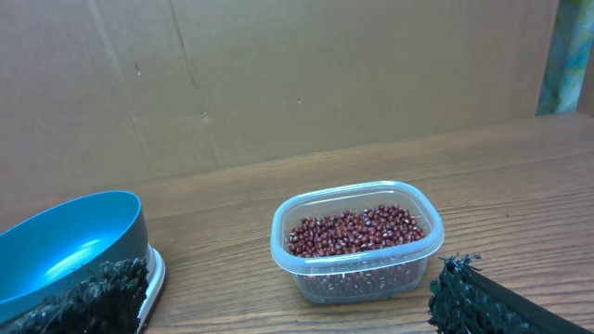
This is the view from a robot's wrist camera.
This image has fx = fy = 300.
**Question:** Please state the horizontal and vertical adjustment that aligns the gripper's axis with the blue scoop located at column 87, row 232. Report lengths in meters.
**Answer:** 0.267 meters left, then 0.166 meters down

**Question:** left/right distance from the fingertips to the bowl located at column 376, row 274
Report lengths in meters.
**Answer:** 0.071 meters right

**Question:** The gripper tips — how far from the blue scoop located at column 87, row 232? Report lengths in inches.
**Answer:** about 15.5 inches

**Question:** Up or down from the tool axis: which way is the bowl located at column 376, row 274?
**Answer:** down

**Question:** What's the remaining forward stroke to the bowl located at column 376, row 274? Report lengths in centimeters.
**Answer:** about 12.9 centimeters

